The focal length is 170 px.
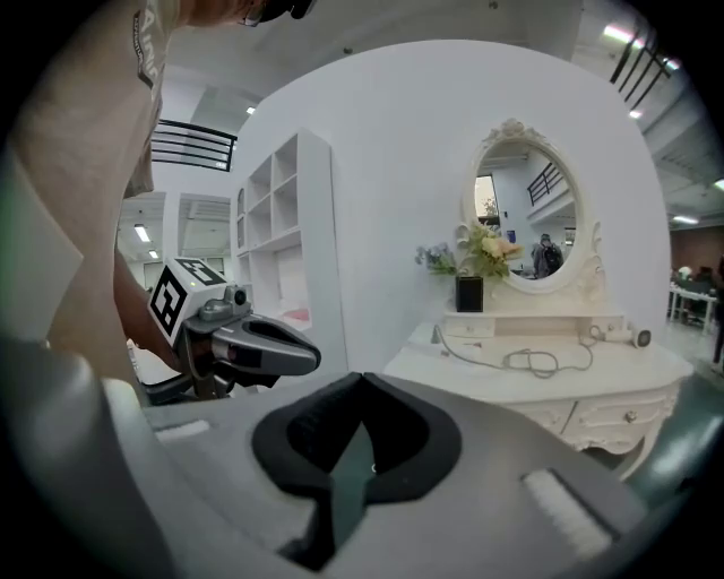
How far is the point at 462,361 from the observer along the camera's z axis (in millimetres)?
411

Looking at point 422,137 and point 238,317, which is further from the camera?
point 422,137

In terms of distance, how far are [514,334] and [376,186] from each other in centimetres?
94.2

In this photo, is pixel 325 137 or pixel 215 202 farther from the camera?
pixel 215 202

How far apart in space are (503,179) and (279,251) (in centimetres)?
156.2

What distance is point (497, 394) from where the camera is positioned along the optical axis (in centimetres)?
27.3

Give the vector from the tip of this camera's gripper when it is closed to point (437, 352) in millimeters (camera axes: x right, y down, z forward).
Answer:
(227, 140, 358)

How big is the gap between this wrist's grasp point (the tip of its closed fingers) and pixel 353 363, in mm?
1104

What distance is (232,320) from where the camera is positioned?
16.8 centimetres

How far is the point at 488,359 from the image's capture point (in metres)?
0.394

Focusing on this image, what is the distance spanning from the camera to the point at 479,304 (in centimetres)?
52.8

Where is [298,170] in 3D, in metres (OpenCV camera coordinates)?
(-0.353, -0.642, 0.798)

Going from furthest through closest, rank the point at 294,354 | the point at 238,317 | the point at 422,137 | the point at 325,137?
the point at 325,137 > the point at 422,137 > the point at 238,317 > the point at 294,354

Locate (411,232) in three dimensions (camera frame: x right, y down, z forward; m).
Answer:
(0.237, -0.268, 0.796)

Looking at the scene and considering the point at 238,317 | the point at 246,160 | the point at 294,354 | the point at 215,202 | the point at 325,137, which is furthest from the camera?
the point at 215,202

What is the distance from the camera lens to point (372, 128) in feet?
2.634

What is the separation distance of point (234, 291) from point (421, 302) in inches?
30.49

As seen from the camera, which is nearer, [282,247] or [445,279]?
[445,279]

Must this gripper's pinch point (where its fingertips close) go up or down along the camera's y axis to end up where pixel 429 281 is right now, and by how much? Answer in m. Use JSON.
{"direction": "up", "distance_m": 0.082}

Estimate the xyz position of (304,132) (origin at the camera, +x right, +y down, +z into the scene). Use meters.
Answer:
(-0.353, -0.946, 0.806)

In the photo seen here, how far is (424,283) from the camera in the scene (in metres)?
0.792

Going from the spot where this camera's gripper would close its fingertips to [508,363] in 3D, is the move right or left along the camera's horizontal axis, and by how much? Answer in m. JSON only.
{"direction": "right", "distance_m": 0.387}

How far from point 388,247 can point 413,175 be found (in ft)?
1.263

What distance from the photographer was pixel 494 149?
494mm

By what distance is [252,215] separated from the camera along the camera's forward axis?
1208mm

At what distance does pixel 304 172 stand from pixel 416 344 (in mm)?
1024

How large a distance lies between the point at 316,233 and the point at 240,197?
1.045 metres
